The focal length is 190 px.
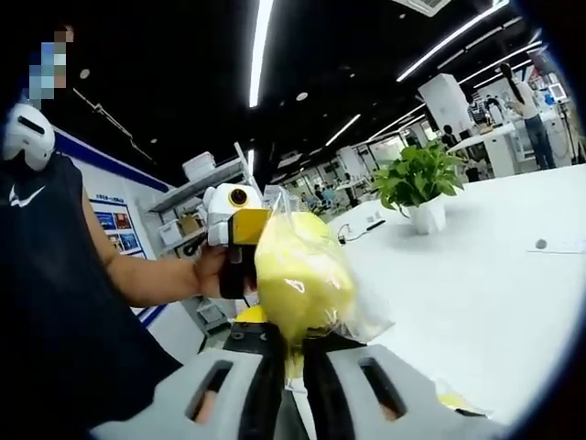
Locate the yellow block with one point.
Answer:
(298, 275)

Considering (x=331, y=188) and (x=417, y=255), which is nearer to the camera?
(x=417, y=255)

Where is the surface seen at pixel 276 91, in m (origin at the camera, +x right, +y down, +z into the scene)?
(-0.293, -2.017, 2.636)

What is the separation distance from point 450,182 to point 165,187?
3.821 m

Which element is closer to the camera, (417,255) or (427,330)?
(427,330)

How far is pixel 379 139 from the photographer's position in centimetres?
509.2

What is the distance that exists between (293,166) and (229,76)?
12.514 feet

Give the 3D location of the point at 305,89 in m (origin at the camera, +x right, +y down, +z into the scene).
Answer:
(0.196, -2.226, 2.857)

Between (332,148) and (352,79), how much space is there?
273.8 centimetres

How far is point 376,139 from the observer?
5.129m

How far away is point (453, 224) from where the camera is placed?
527 mm

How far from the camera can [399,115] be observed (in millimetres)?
4672

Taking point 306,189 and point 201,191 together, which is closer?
point 201,191

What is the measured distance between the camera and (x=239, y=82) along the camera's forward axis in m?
2.071

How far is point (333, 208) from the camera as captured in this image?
540.7 centimetres

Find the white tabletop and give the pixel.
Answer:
[476, 293]

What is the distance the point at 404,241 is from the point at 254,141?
405.7 cm

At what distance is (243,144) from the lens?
391.9 cm

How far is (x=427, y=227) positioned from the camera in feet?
1.892
